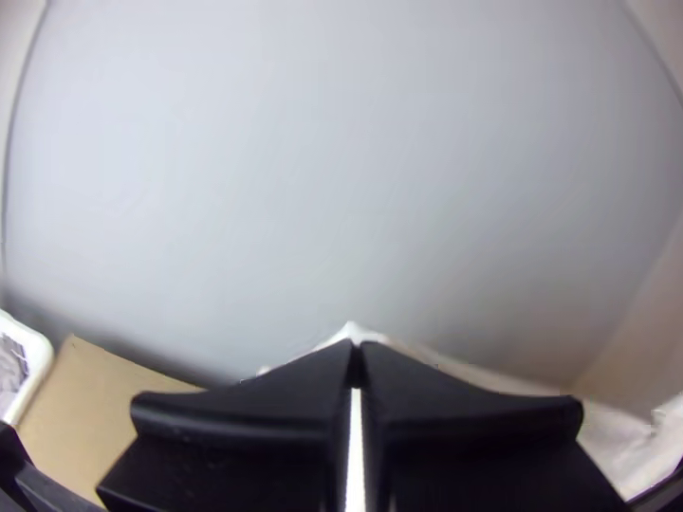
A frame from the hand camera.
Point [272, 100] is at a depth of 496 millimeters.
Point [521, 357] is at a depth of 800 millimeters.
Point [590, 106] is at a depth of 525 millimeters.
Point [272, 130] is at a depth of 515 millimeters.
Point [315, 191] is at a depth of 562 millimeters.
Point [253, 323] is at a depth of 657 millimeters.
